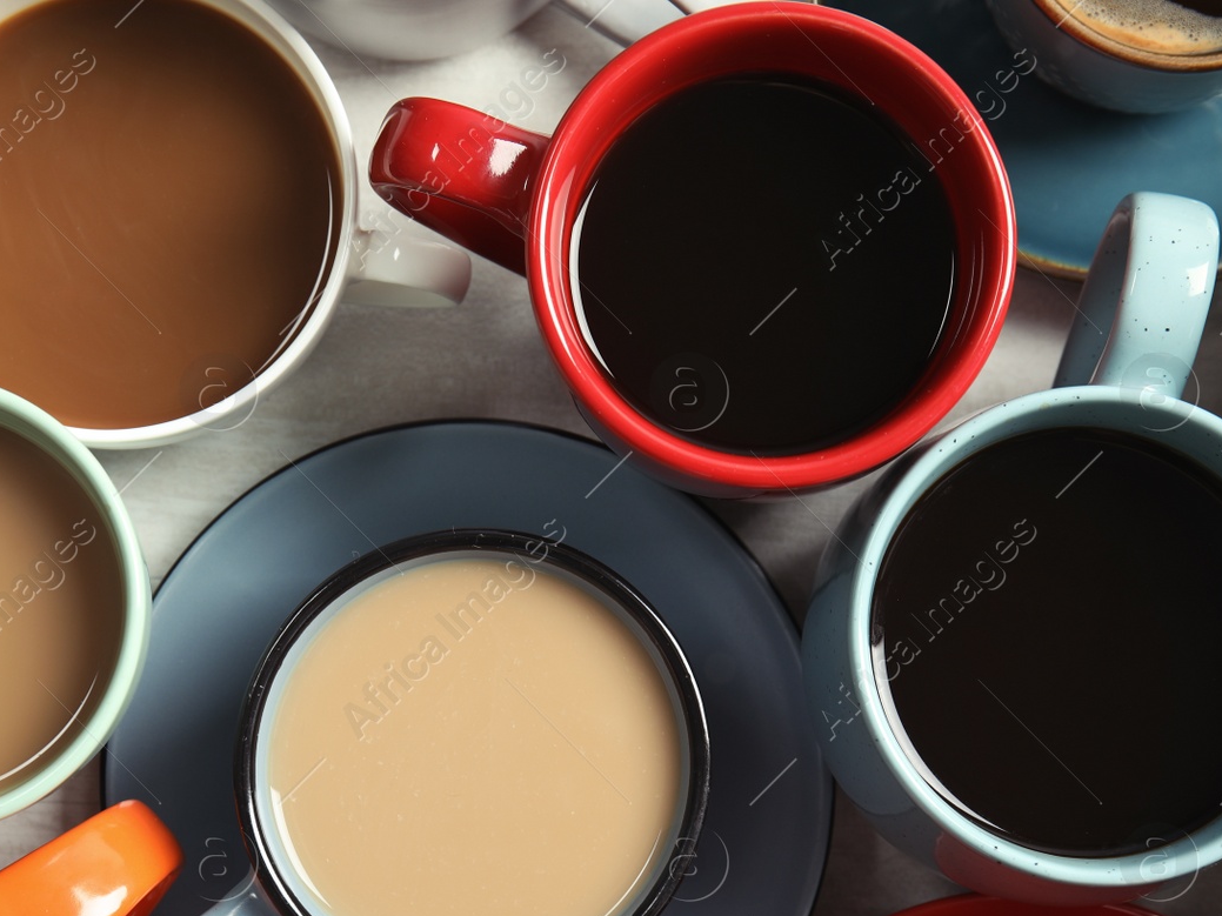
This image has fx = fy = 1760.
In camera coordinates, the black coffee in red mug @ column 765, row 263 has a depth of 33.7 centimetres.
The dark coffee cup on blue saucer @ column 456, row 780 is at a depth of 34.5 centimetres.
A straight line from the light blue mug @ column 1090, row 395 to the black coffee in red mug @ column 765, row 263 would be 6.7 centimetres long.
Looking through the camera, point column 89, row 219 is about 35.2 centimetres away.
The distance from the camera to the light blue mug @ column 1090, row 395 comes out to 30.3 centimetres.
Seen from the camera, point column 647, row 315 lies at a depth of 33.6 centimetres.
Relative to the camera, point column 60, row 361 sits at a depth of 35.1 centimetres.
Relative to the camera, point column 398, row 612 sits at a depth of 34.7 centimetres.
